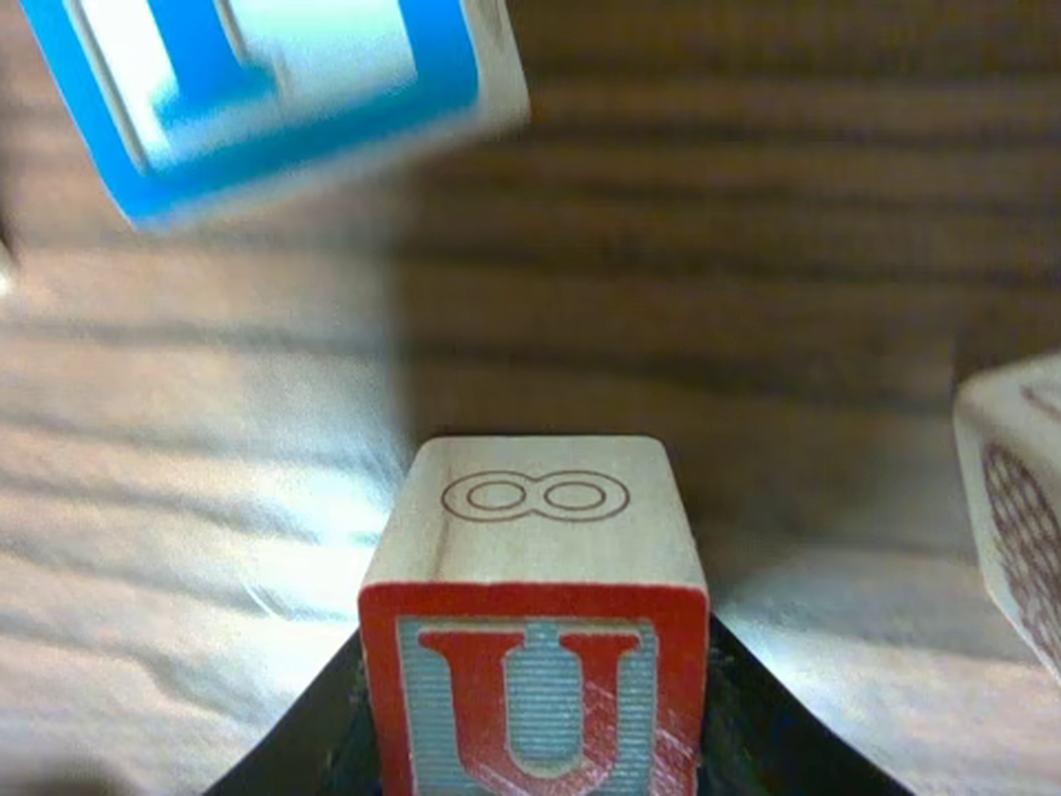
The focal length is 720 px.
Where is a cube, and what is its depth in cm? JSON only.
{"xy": [536, 604], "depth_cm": 6.5}
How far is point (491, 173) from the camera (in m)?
0.078
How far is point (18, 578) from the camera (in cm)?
10.7
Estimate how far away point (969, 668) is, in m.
0.093
